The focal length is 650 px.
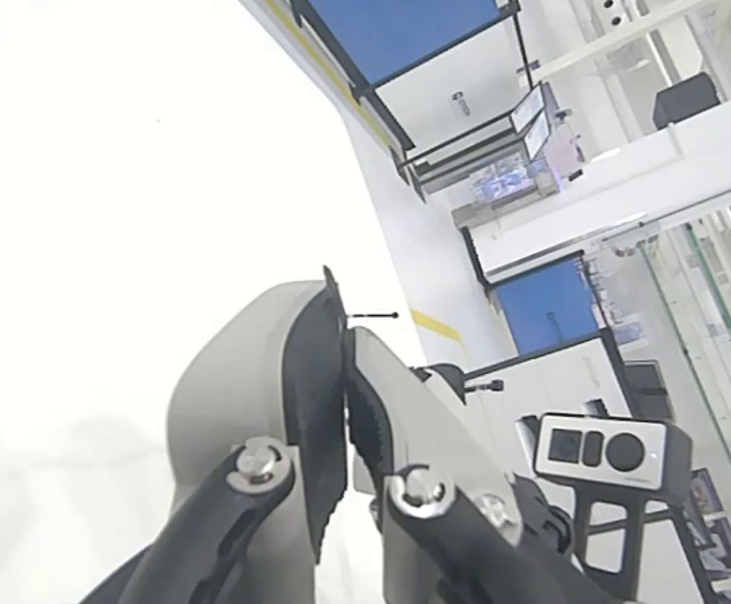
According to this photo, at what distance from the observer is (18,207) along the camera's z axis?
0.759 ft

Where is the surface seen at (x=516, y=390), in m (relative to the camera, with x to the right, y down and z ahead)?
(0.326, 0.194, 1.324)

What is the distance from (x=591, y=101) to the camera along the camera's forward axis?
4942 mm

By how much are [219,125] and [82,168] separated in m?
0.170

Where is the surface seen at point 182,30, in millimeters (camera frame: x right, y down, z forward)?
(-127, -187, 423)

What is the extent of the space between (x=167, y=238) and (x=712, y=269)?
563.4 centimetres

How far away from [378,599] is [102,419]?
243mm

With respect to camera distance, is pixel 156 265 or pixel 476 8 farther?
pixel 476 8

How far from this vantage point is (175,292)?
31.1 centimetres

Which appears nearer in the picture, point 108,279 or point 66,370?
point 66,370

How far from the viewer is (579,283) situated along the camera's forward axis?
4777 mm

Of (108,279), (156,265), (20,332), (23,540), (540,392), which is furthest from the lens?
(540,392)

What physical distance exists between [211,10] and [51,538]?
0.425 metres

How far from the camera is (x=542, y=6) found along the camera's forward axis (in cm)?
476.8

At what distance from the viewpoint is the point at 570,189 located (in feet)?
14.370

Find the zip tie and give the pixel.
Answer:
(372, 315)

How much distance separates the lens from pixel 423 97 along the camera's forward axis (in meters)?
3.863

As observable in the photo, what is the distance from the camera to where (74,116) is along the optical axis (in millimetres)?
283
